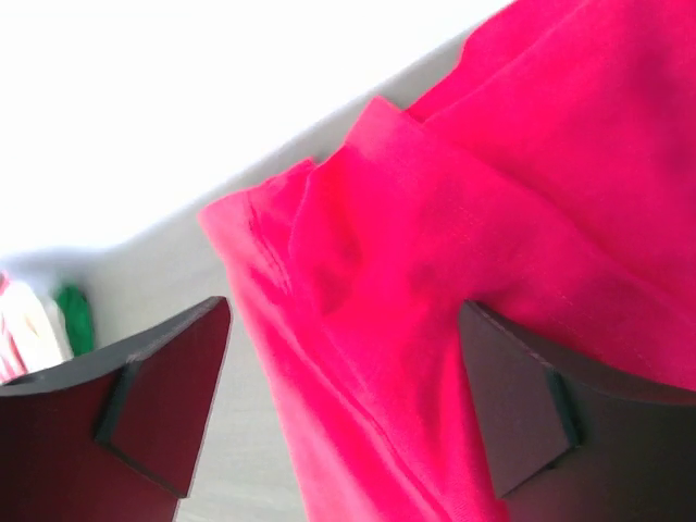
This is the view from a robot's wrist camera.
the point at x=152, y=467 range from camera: 9.6 cm
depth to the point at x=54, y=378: 7.6 cm
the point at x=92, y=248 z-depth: 37.0 cm
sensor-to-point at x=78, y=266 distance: 40.0 cm
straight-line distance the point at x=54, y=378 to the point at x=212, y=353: 6.1 cm
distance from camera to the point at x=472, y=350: 13.8 cm
